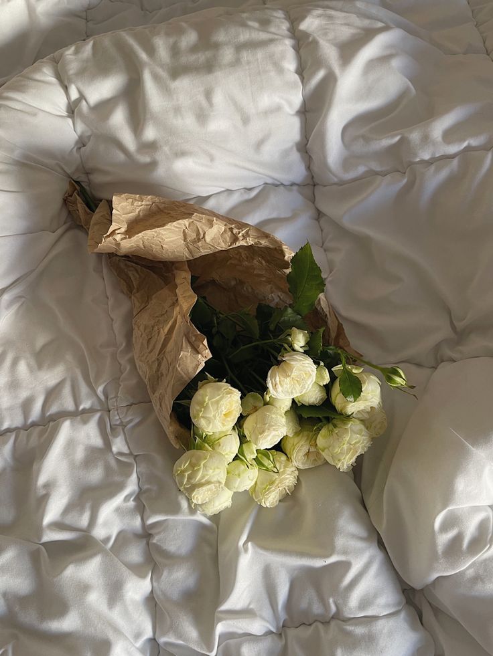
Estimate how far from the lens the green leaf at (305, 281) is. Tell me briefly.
Approximately 102.7 cm.
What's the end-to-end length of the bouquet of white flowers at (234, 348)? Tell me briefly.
Roughly 42.9 cm at its longest.
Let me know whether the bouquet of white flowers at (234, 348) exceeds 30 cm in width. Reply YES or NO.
NO
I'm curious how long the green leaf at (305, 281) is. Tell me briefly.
It's about 8.0 cm long.
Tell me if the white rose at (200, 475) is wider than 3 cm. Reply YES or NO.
YES
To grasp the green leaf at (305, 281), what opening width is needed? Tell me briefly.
It measures about 3.9 cm.
